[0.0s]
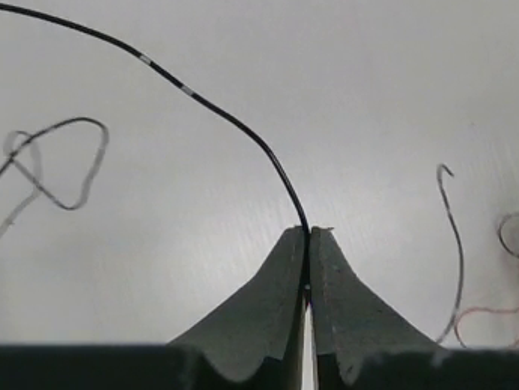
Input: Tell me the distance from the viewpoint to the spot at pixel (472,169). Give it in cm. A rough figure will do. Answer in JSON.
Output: {"estimate_cm": 51}
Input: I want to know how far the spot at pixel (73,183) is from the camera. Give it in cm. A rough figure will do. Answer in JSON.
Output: {"estimate_cm": 45}
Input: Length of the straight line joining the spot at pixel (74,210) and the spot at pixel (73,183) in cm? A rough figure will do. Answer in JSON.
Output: {"estimate_cm": 2}
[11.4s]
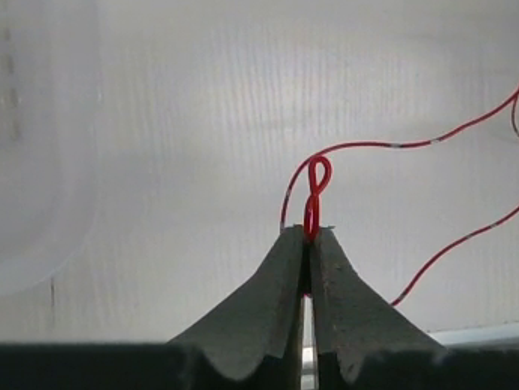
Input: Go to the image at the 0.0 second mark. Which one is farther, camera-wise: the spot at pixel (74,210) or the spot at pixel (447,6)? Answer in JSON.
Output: {"estimate": "spot at pixel (447,6)"}
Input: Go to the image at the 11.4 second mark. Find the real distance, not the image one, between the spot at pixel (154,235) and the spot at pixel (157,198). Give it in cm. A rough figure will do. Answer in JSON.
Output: {"estimate_cm": 2}
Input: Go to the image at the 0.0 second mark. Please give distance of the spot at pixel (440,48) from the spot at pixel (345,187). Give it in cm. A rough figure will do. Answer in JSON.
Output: {"estimate_cm": 16}
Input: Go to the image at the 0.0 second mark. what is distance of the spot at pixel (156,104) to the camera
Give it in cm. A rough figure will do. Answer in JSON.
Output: {"estimate_cm": 46}
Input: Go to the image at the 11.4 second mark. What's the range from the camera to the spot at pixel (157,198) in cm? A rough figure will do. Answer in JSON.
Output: {"estimate_cm": 32}
